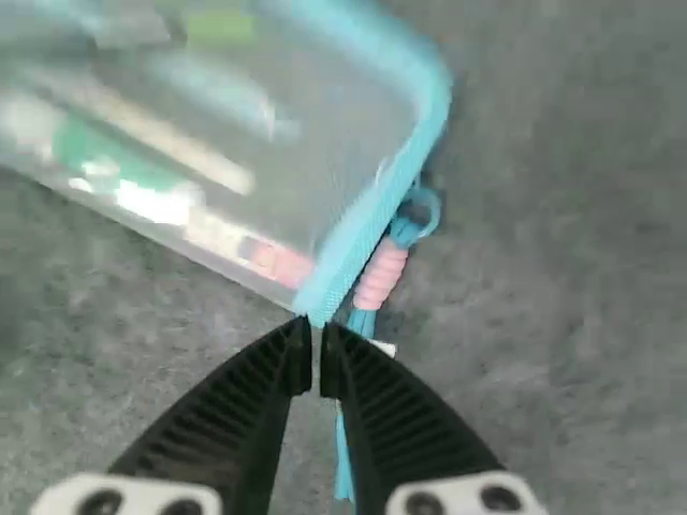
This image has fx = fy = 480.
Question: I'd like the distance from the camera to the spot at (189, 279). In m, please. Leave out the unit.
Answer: 0.220

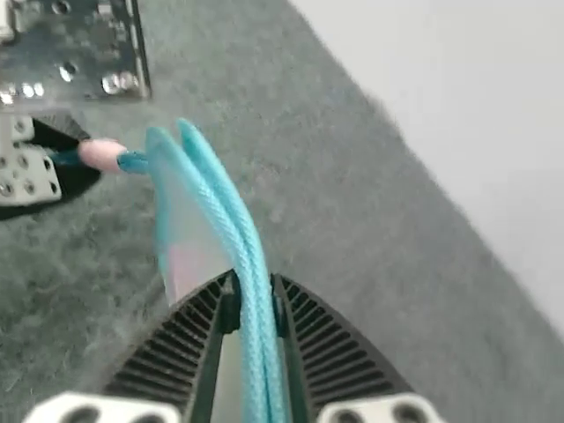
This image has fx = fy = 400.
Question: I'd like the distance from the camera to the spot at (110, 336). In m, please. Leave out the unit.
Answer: 0.272

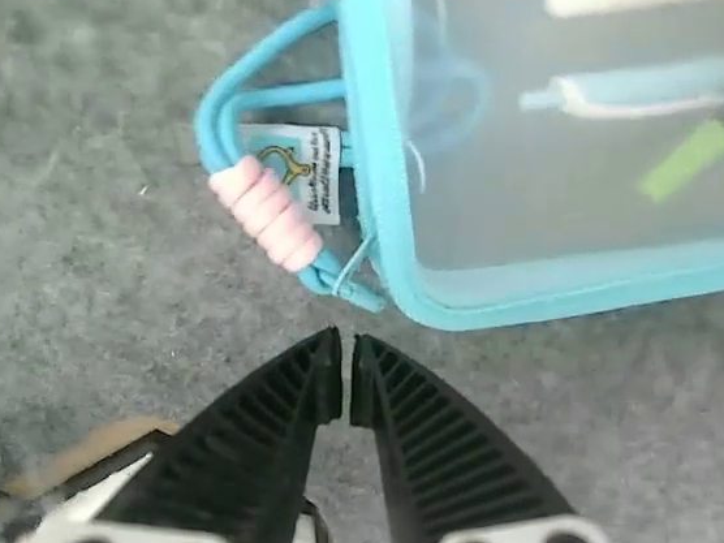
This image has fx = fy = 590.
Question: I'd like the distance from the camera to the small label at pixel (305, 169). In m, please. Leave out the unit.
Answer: 0.178

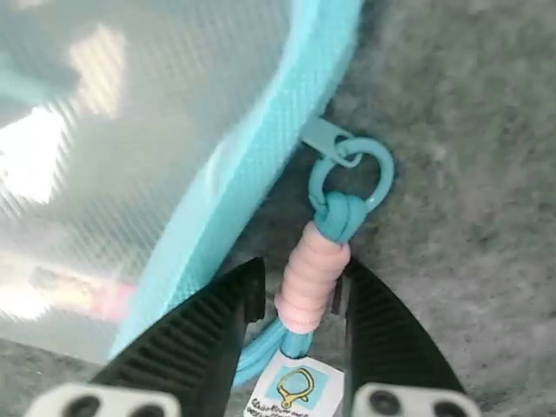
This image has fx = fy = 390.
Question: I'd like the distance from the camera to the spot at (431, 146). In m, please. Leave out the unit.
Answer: 0.091

